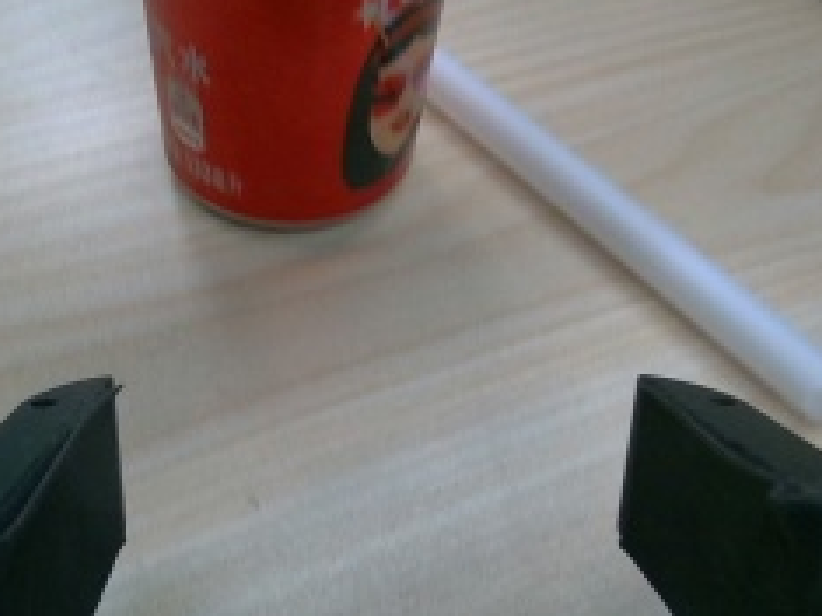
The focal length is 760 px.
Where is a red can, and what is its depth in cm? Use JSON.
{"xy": [288, 33], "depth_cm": 12.6}
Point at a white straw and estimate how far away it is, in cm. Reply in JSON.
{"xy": [806, 376], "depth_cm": 14.5}
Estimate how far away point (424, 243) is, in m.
0.165
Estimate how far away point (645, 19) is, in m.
0.218
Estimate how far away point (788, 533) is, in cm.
6.9
